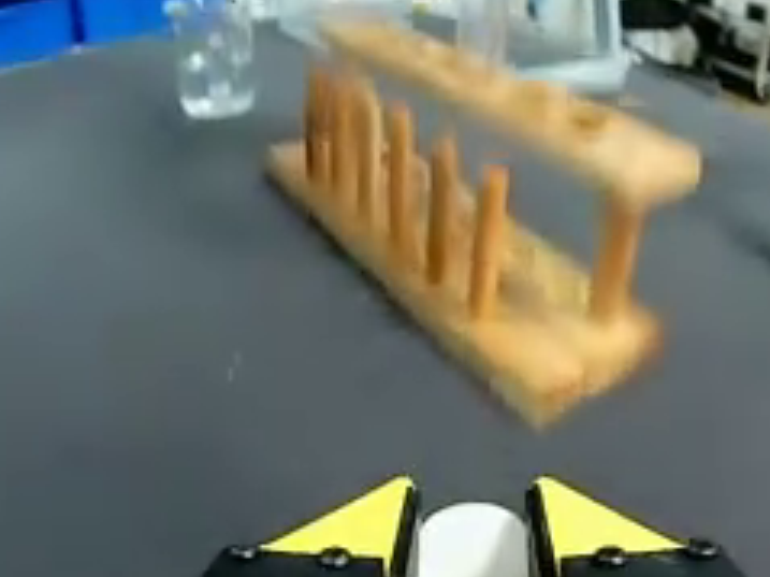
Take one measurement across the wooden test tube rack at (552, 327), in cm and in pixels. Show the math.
True span ≈ 10.8 cm
Opposite edges: (428, 327), (539, 80)
Span in pixels = √((539 − 428)² + (327 − 80)²) = 271 px
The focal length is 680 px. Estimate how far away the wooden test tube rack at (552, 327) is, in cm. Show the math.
Depth = focal length × true span ÷ span in pixels = 680 × 10.8 ÷ 271 = 27.1 cm
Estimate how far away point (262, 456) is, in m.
0.210
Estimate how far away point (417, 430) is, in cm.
22.5
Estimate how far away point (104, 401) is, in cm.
22.1
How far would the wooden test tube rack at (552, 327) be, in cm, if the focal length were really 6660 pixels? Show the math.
Depth = focal length × true span ÷ span in pixels = 6660 × 10.8 ÷ 271 = 265.4 cm
